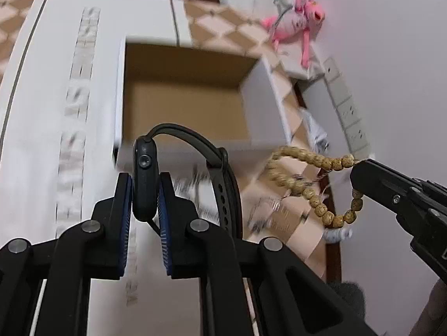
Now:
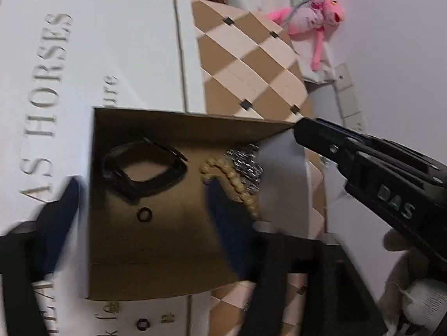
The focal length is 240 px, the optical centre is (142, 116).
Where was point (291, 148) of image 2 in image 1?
[259, 77]
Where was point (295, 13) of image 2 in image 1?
[282, 18]
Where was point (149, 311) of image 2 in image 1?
hidden
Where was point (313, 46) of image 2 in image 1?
[301, 47]
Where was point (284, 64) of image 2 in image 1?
[259, 41]
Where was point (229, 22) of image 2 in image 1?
[213, 14]
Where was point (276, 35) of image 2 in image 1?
[251, 22]
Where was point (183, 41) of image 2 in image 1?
[178, 25]
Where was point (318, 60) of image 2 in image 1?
[307, 58]
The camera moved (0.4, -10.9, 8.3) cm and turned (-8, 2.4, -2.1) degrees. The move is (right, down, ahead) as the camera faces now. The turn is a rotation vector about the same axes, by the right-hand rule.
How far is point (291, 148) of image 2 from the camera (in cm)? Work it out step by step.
Match in image 1: (259, 77)
Lens distortion: too large to triangulate
Estimated depth ≈ 18.3 cm
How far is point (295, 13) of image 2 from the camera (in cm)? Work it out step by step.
Match in image 1: (282, 18)
Lens distortion: too large to triangulate
Estimated depth ≈ 61.9 cm
